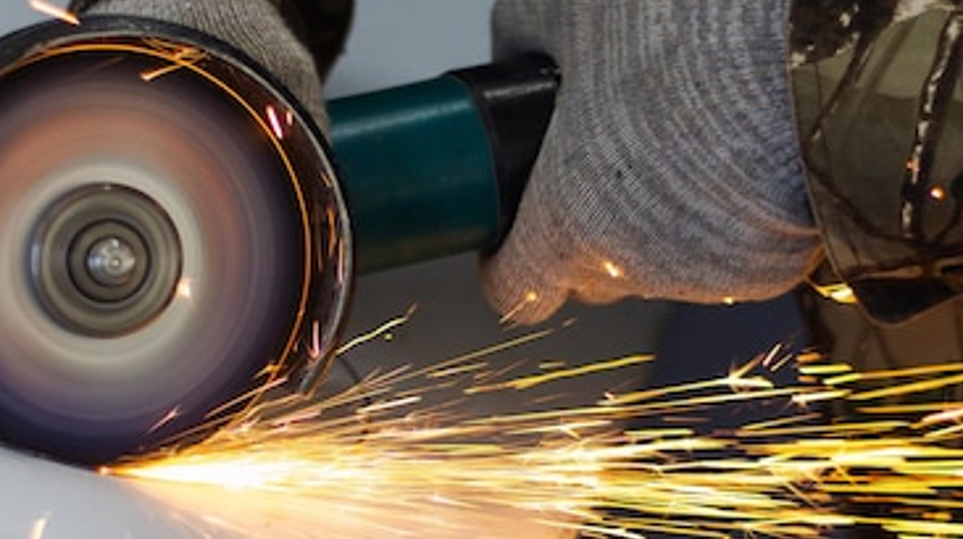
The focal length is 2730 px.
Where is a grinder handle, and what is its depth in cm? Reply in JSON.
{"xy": [440, 159], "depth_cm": 86.9}
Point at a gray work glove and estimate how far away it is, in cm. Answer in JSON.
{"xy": [656, 140], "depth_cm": 84.2}
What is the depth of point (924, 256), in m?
0.817
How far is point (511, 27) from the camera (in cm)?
92.6
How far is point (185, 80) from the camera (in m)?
0.817
